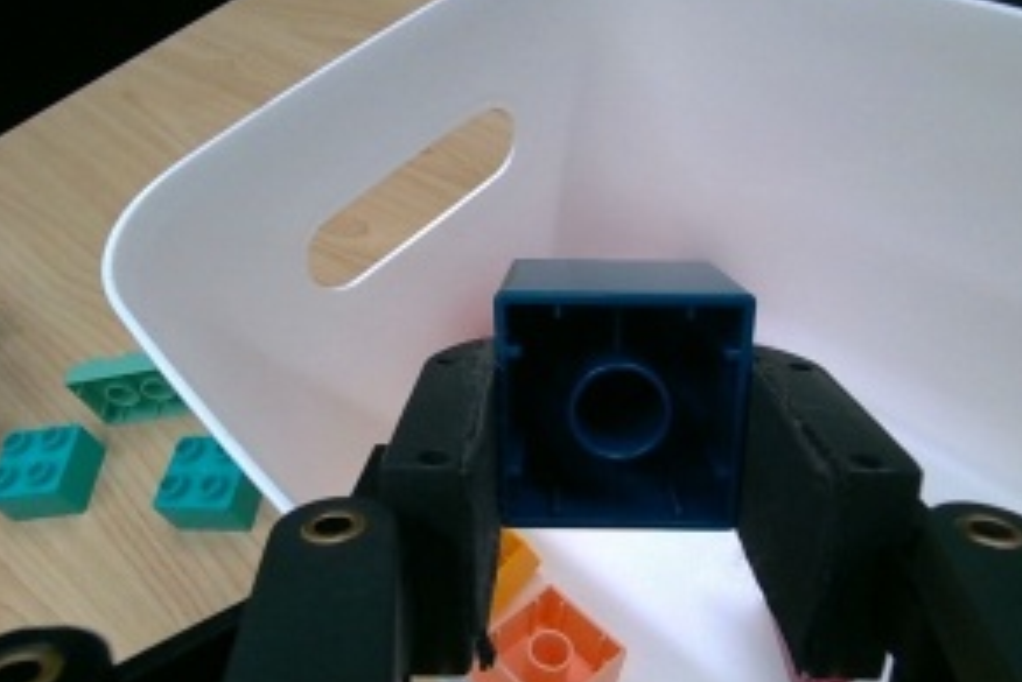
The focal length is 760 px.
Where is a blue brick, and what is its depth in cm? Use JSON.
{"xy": [43, 477], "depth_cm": 29.2}
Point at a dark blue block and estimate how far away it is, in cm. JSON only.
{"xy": [621, 334], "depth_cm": 10.6}
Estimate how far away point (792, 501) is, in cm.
8.2
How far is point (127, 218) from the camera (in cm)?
16.7
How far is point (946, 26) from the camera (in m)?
0.180
